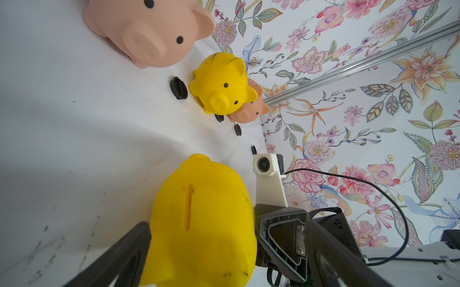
### gripper has to go left to reach the yellow piggy bank near [221, 88]? Reply YES or NO.
YES.

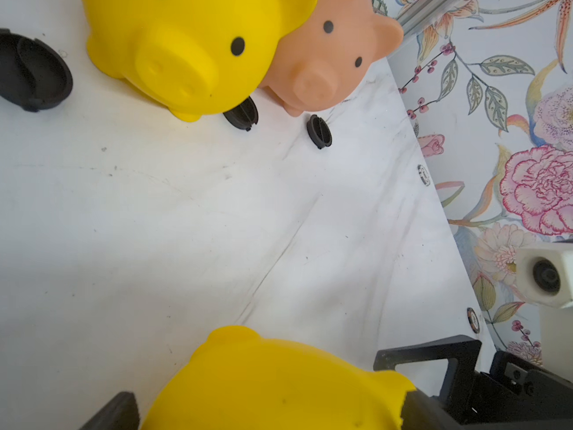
### gripper has to go left to reach the yellow piggy bank near [188, 41]? Reply YES or NO.
YES.

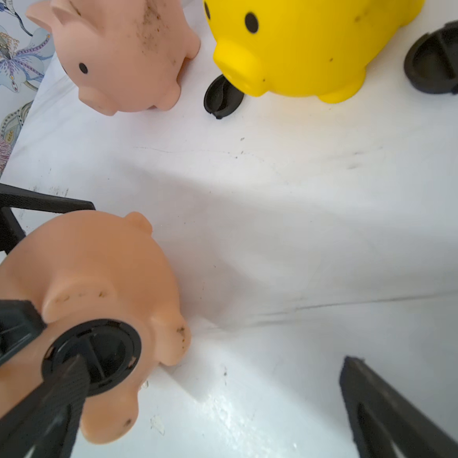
### gripper has to go left to reach the yellow piggy bank near [294, 48]? Reply YES or NO.
NO.

